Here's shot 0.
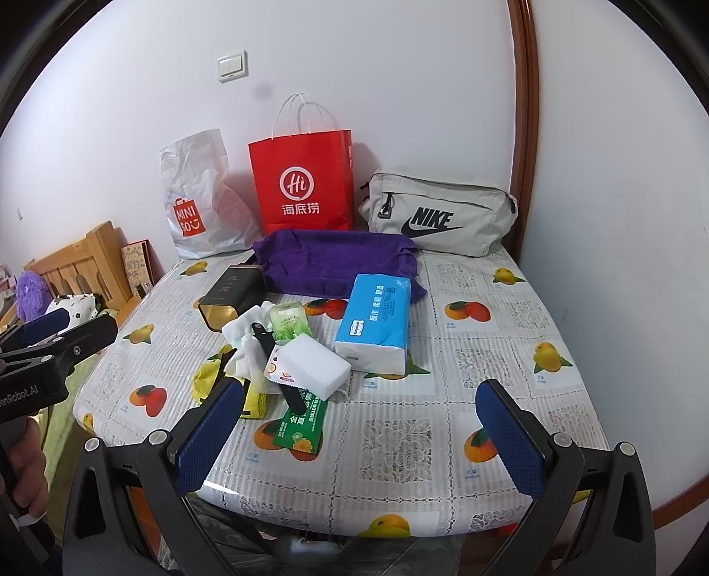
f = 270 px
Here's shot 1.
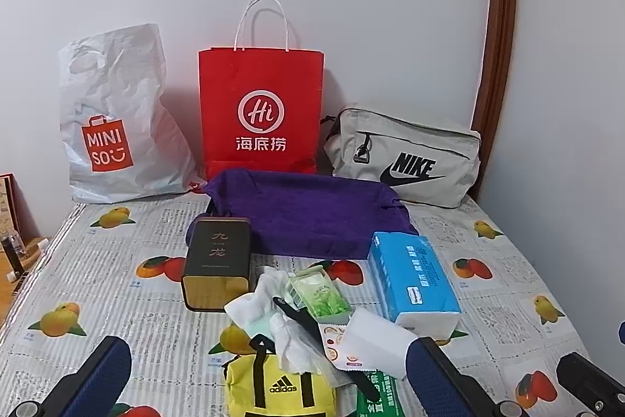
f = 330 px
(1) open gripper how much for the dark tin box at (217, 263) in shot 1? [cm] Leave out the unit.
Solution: 7.8
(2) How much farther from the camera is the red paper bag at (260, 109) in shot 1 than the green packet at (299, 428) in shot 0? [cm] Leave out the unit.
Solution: 28.4
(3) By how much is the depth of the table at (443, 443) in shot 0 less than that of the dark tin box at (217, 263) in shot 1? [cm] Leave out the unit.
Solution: 11.2
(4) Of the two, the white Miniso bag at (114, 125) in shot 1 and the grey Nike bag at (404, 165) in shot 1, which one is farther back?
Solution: grey Nike bag
